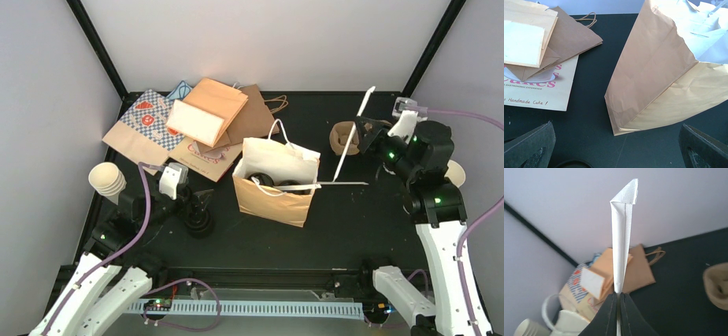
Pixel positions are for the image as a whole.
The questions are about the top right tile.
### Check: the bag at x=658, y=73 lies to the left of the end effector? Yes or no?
No.

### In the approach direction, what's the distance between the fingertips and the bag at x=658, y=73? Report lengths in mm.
The forward offset of the bag at x=658, y=73 from the gripper's fingertips along the tool axis is 86 millimeters.

